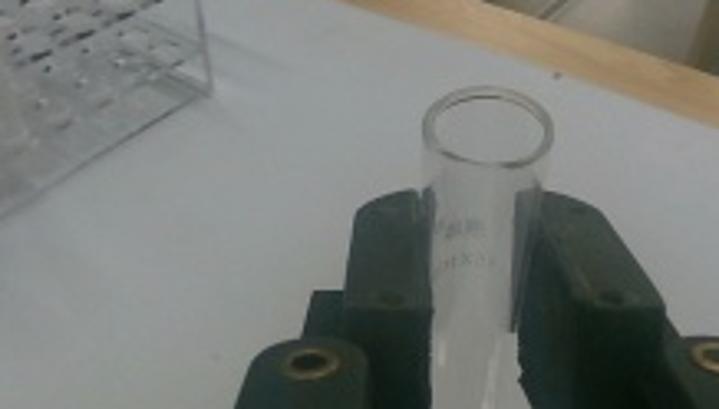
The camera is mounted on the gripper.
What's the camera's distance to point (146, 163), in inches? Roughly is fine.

approx. 15 in

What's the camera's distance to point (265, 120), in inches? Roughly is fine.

approx. 16 in

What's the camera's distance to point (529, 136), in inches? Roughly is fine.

approx. 4 in

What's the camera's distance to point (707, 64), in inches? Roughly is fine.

approx. 63 in

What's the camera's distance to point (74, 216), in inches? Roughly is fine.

approx. 14 in

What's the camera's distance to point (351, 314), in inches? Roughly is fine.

approx. 3 in

